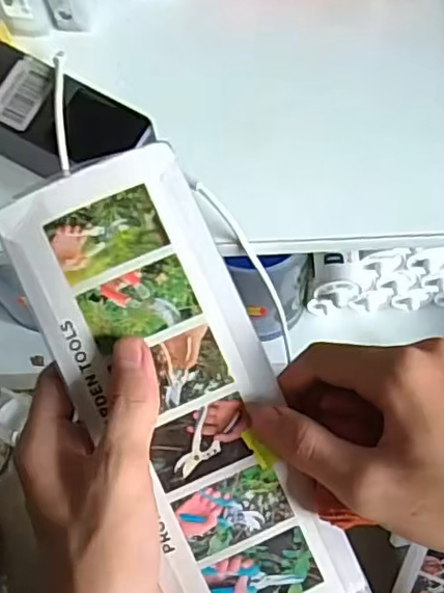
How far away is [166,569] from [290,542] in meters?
0.059

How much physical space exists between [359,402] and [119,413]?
0.102 metres

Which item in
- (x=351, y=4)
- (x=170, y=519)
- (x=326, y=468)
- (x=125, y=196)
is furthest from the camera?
(x=351, y=4)

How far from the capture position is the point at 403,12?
22.04 inches

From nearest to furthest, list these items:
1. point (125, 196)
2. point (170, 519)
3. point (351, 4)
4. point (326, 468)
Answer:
1. point (326, 468)
2. point (170, 519)
3. point (125, 196)
4. point (351, 4)

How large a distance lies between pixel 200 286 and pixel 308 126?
34.8 centimetres

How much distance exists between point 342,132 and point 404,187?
7.3 cm

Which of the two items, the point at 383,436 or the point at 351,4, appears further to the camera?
the point at 351,4

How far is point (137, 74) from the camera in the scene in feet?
1.899

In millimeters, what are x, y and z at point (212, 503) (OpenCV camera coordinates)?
(-5, 95, 275)

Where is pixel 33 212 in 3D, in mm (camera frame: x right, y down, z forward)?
(-84, -34, 307)

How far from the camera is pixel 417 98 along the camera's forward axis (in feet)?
1.867

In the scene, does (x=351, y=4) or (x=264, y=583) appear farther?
(x=351, y=4)

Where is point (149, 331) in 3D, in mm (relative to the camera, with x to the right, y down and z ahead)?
(-32, 18, 292)

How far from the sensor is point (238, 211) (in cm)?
60.9

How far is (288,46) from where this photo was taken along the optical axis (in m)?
0.588

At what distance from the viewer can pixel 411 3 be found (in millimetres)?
555

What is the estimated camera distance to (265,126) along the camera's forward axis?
60.5cm

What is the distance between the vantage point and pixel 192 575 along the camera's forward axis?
0.268m

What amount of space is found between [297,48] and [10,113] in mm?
256

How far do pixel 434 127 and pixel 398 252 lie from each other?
0.124 m

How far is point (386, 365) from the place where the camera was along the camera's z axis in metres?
0.249
